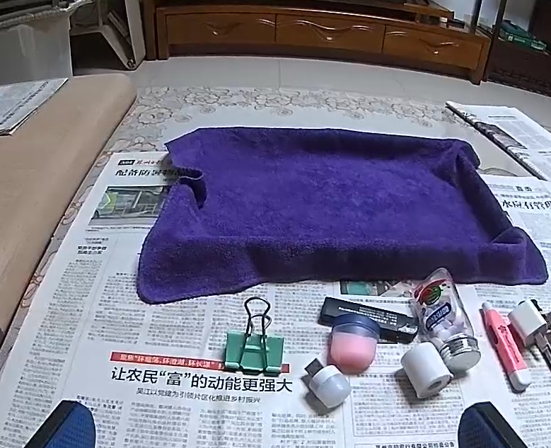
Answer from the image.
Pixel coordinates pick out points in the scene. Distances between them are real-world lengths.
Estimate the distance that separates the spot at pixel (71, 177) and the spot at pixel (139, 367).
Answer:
approximately 0.260 m
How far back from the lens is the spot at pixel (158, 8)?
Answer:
approximately 1.991 m
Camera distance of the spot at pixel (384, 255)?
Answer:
approximately 0.361 m
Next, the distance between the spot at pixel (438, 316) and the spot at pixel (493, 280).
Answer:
approximately 0.108 m
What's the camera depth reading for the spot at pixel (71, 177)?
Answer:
approximately 0.452 m
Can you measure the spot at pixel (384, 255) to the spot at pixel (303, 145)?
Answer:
approximately 0.209 m
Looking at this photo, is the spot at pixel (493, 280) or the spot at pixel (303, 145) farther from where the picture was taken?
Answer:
the spot at pixel (303, 145)
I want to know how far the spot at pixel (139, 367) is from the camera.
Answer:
approximately 0.294 m
